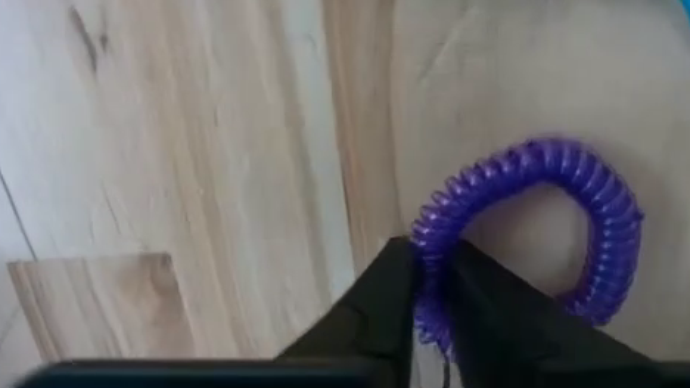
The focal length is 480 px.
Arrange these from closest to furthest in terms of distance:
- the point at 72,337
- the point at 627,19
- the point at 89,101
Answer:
the point at 627,19 → the point at 89,101 → the point at 72,337

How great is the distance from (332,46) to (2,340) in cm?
11.5

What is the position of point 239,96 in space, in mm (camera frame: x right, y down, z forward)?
(-21, -19, 97)

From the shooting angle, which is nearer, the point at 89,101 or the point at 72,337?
the point at 89,101

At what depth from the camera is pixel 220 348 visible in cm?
12.0

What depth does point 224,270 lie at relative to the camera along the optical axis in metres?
0.11

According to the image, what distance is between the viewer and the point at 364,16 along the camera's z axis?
0.287ft

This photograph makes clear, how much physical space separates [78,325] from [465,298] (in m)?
0.10

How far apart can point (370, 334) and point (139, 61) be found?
0.07m

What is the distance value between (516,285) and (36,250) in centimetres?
10.9

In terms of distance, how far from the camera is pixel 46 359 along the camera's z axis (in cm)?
13.1

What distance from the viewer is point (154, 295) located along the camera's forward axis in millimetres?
118

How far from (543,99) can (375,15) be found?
0.115ft

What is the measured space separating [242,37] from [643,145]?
80 millimetres

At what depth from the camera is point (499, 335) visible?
0.215 ft

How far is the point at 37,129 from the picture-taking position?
107 millimetres

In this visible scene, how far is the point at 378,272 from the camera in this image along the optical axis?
0.282 ft

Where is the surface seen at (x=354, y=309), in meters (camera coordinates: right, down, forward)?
(0.002, 0.017, 0.073)

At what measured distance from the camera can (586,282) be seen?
94 mm

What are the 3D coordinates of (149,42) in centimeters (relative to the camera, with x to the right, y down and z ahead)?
(-3.8, -3.0, 9.6)

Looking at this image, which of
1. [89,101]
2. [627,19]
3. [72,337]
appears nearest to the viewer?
[627,19]

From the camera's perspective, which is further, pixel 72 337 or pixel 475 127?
pixel 72 337

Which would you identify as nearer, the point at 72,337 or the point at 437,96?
the point at 437,96
